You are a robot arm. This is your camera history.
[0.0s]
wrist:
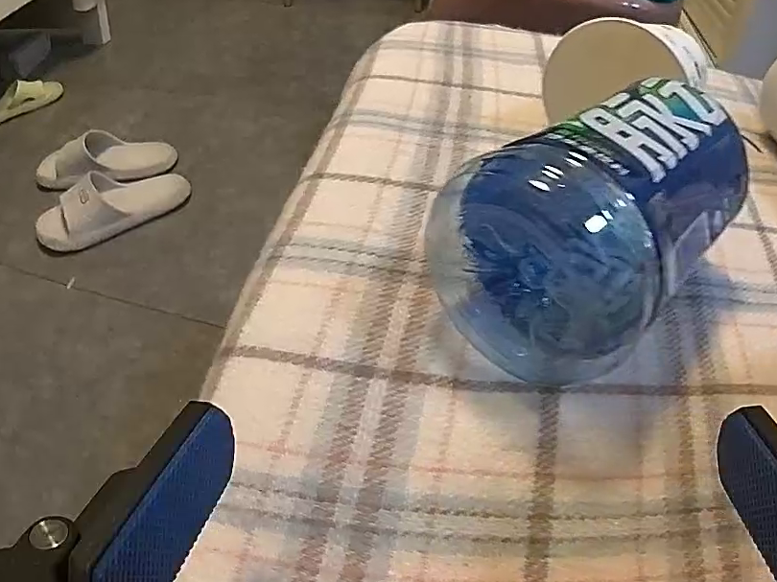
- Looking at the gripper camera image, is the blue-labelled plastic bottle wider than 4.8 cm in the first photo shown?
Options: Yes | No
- Yes
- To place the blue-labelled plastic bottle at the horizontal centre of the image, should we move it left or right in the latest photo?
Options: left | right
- left
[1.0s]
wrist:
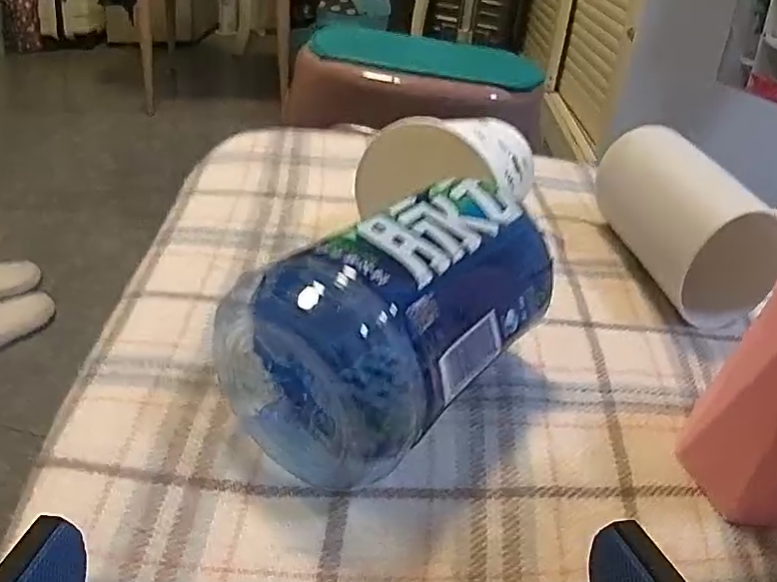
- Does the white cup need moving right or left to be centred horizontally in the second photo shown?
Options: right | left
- left
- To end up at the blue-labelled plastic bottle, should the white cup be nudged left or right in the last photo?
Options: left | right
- left
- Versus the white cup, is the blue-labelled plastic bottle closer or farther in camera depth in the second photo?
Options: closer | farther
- closer
